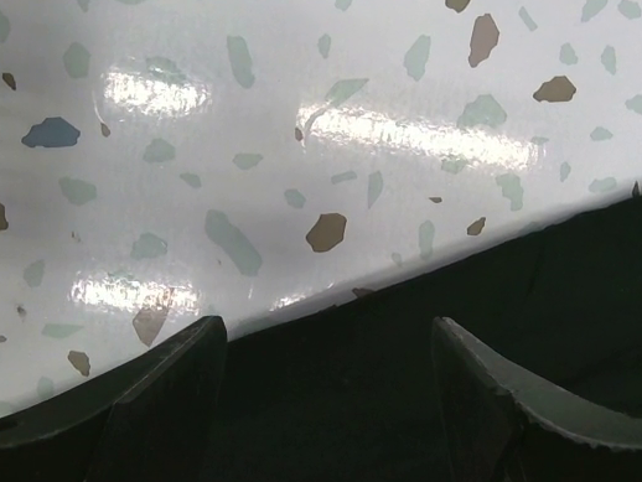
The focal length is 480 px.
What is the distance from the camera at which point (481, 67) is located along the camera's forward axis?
0.643ft

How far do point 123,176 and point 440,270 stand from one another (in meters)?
0.136

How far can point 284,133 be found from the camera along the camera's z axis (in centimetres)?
19.4

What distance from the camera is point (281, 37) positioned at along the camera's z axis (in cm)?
18.6

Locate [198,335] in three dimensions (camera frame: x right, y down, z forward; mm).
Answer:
(-31, 24, 126)

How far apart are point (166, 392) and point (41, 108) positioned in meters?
0.132

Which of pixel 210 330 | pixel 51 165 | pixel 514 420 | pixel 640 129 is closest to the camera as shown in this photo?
pixel 514 420

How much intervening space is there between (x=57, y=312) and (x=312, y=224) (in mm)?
109

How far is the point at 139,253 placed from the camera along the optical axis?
199mm

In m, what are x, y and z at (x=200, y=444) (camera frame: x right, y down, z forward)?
(-0.031, 0.053, 0.127)

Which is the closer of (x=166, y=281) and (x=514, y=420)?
(x=514, y=420)

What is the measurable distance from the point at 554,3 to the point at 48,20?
0.194 meters

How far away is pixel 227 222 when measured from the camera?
20.0 centimetres

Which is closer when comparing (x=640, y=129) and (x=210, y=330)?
(x=210, y=330)

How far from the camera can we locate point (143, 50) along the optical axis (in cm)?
18.2

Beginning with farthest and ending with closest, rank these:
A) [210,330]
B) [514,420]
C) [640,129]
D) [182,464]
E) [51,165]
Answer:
[640,129]
[51,165]
[210,330]
[182,464]
[514,420]

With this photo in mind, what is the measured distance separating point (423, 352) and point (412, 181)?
0.258 ft

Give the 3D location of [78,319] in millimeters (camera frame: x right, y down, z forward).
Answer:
(-99, 32, 202)

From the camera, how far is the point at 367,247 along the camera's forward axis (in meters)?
0.209

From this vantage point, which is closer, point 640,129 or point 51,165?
point 51,165

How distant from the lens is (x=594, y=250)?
0.694 feet

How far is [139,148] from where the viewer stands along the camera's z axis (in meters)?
0.189

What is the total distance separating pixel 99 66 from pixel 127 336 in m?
0.107
